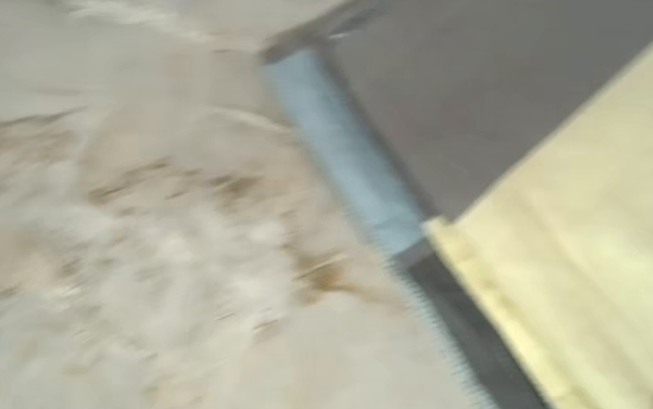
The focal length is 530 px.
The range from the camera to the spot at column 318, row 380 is 251 millimeters.
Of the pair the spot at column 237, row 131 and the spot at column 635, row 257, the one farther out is the spot at column 237, row 131.
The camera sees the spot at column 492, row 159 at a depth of 243 millimeters.
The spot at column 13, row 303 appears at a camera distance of 267 millimeters.
